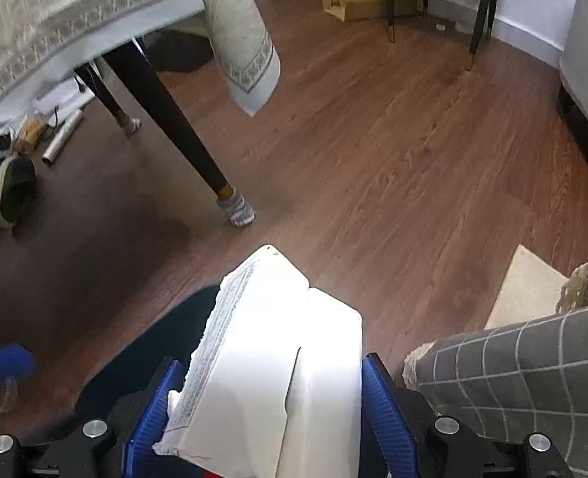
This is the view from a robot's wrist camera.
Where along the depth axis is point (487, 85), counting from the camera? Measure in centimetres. 88.6 cm
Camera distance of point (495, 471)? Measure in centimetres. 5.5 cm
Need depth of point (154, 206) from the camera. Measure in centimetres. 72.8 cm
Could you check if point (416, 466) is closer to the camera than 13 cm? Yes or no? yes
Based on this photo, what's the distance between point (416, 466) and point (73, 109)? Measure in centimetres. 144.2 cm
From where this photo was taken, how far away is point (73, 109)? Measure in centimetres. 105.3 cm
